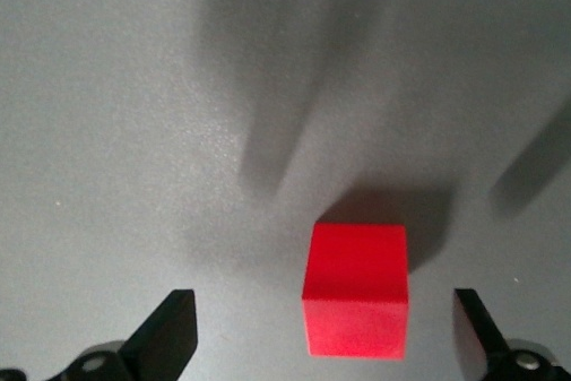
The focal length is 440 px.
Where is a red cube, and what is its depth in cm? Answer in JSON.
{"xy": [355, 296], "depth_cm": 14.3}
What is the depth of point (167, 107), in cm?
14.6
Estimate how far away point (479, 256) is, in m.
0.178
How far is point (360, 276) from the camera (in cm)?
15.0
